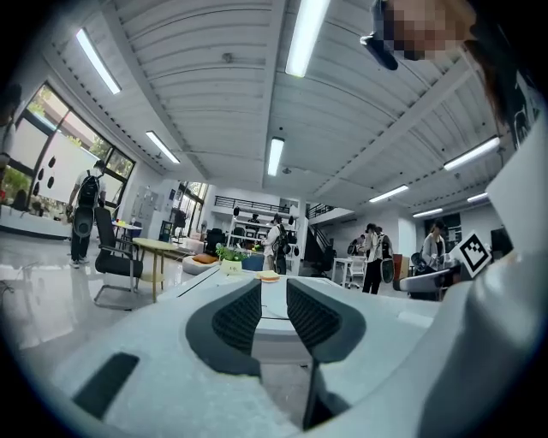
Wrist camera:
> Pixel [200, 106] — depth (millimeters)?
1576 mm
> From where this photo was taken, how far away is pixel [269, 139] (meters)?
2.299 m
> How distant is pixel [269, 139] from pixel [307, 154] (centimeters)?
88.1 cm
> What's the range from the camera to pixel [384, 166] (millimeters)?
2283 mm
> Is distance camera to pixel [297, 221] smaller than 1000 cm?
Yes
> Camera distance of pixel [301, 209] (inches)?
167.4 in
